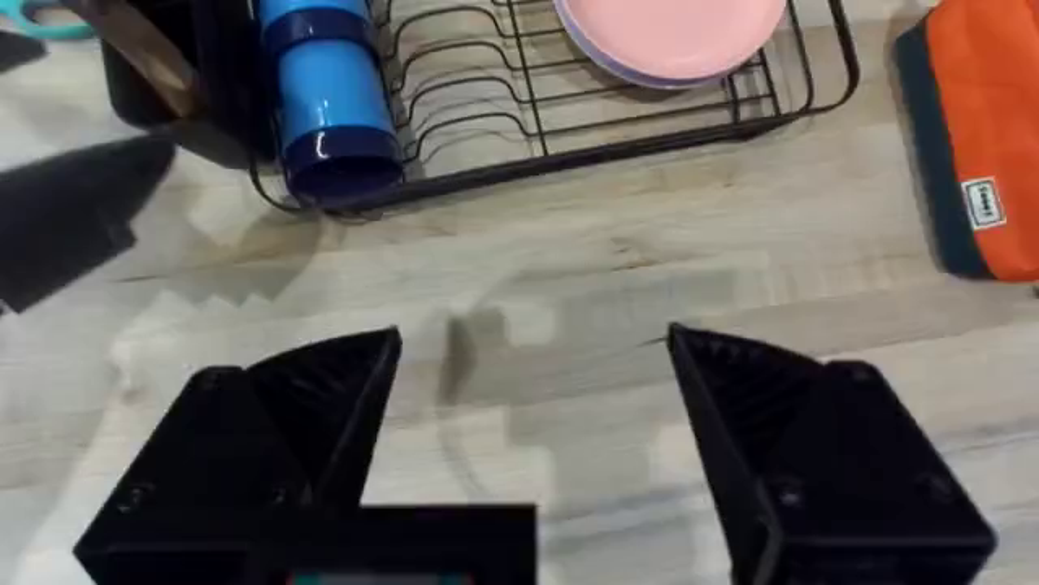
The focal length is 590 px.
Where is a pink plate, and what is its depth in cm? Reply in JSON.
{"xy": [676, 39], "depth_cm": 43.6}
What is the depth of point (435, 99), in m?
0.47
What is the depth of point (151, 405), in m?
0.43
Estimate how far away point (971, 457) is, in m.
0.47
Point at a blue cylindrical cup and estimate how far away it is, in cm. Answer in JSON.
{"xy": [341, 151], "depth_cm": 36.3}
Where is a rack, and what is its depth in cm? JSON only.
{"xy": [510, 111], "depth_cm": 47.0}
